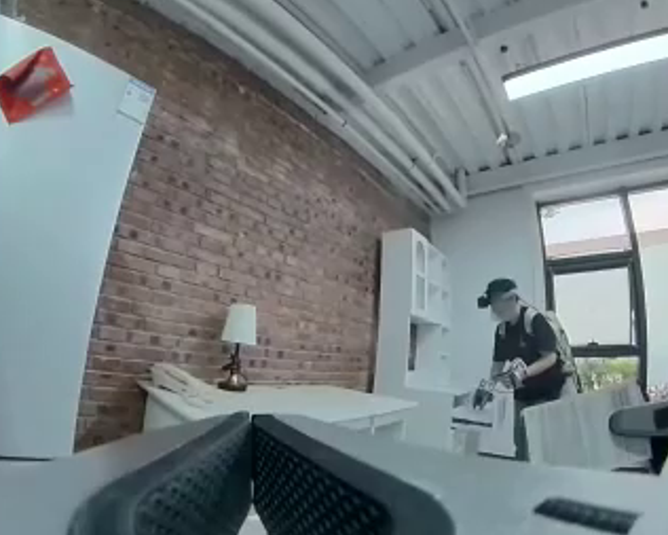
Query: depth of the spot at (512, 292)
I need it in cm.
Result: approximately 199.9 cm
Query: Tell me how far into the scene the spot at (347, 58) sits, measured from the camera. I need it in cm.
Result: approximately 201.0 cm
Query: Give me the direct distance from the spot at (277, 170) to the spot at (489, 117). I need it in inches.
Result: approximately 78.4 in
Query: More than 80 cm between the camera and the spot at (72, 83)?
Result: no
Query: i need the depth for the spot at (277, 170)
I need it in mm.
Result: approximately 1764 mm
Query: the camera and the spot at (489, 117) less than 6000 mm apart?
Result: yes
